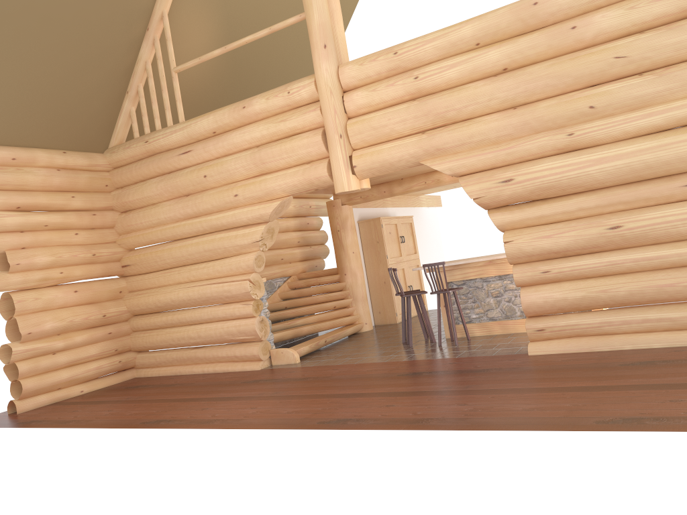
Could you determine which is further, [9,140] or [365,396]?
[9,140]

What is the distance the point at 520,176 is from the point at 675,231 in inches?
73.3

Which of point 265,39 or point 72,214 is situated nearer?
point 72,214

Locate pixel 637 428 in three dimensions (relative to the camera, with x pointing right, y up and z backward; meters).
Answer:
(2.20, -1.28, -4.45)

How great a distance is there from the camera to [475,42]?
7.88 metres

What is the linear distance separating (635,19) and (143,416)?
7749 millimetres

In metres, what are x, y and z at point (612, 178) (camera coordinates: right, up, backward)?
(3.20, 0.94, -7.07)

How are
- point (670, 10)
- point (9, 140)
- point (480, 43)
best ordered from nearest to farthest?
point (670, 10), point (480, 43), point (9, 140)

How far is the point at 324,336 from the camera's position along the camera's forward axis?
37.7 feet

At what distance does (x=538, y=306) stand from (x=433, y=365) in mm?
1580

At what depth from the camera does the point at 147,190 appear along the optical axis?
10992mm

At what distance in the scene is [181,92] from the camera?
12.3 meters

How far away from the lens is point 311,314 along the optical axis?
12.5 m

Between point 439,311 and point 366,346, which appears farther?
point 366,346

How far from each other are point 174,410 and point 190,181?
4.26m

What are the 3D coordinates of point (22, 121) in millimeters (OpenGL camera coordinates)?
(-5360, 2280, -9934)

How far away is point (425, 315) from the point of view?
32.3 feet

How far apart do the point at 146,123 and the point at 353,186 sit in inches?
187

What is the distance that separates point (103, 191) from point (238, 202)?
128 inches

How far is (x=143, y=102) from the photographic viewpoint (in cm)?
1118

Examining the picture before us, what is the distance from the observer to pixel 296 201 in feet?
44.7

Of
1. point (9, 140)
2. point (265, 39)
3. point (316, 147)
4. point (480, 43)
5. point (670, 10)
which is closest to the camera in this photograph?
point (670, 10)

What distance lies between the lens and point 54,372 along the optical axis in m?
10.2
